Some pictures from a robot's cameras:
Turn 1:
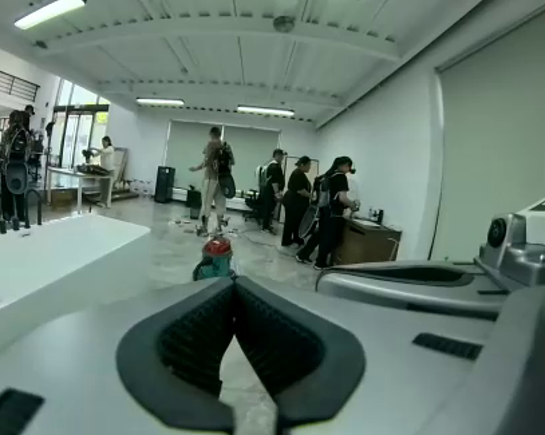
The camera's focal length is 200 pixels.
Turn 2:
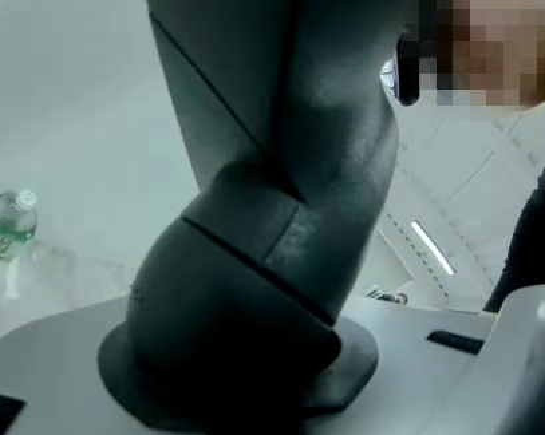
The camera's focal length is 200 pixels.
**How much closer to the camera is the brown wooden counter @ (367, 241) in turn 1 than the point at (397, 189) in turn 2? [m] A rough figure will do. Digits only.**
1.5

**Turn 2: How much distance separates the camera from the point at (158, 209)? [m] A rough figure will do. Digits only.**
0.4

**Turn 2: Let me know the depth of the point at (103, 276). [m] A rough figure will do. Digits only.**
0.5

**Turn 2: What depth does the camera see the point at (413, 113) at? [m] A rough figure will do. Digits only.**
2.6

